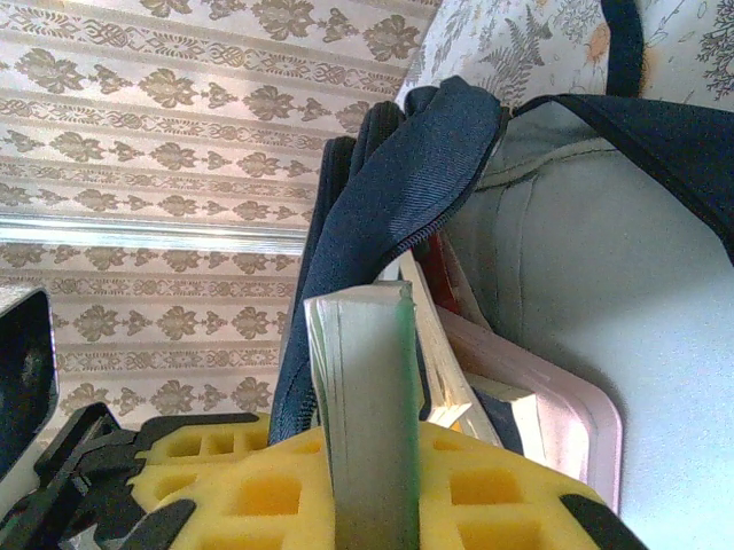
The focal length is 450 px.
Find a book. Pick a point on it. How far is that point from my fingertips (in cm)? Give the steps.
Where the fingertips would meet: pixel (376, 445), depth ~ 9.3 cm
Book: pixel (360, 325), depth ~ 6.3 cm
Ahead = object depth - fingertip depth = 6.3 - 9.3 = -3.0 cm
Right of the fingertips ~ -0.3 cm
Down from the fingertips ~ -2.8 cm
Distance = sqrt(ahead**2 + right**2 + down**2) = sqrt((-3.0)**2 + (-0.3)**2 + (-2.8)**2) = 4.1 cm
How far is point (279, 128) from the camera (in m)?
0.692
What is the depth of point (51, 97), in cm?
59.2
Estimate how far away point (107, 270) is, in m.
0.839
